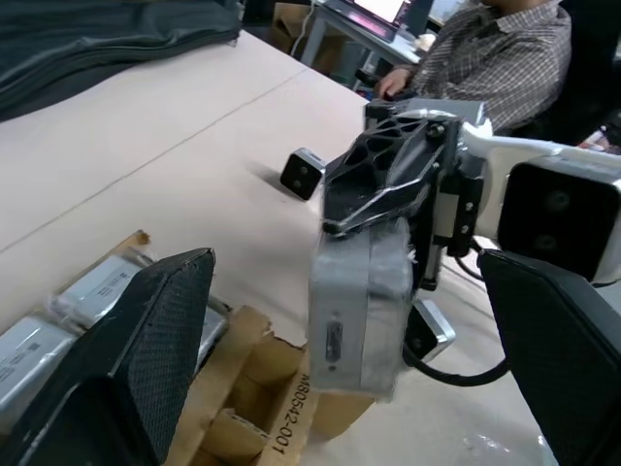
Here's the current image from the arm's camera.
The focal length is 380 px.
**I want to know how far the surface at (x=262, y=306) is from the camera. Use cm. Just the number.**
26.8

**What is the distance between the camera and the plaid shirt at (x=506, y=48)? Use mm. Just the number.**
959

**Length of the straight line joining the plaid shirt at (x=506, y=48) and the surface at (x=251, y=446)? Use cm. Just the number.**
110.0

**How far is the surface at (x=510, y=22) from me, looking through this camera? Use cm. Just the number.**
94.6

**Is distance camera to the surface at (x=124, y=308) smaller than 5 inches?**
yes

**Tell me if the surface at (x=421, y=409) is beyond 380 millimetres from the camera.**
no

